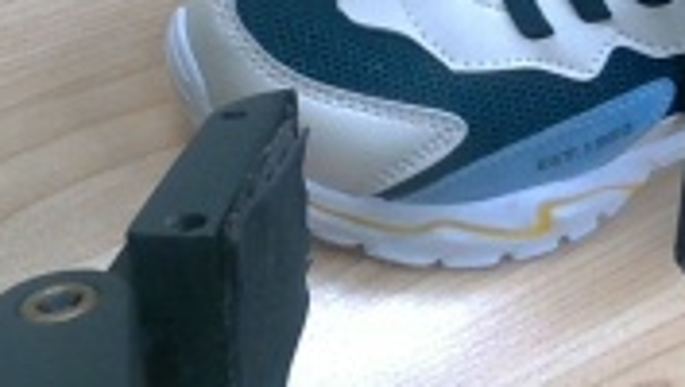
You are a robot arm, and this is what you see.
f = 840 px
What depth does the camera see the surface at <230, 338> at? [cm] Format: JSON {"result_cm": 8.1}
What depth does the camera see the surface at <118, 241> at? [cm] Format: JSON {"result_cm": 20.4}
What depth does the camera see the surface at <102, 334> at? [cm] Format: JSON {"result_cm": 7.3}
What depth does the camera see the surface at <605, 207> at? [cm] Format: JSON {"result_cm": 21.6}
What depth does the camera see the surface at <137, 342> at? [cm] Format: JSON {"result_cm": 7.3}
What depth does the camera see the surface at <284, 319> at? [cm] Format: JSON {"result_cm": 9.6}
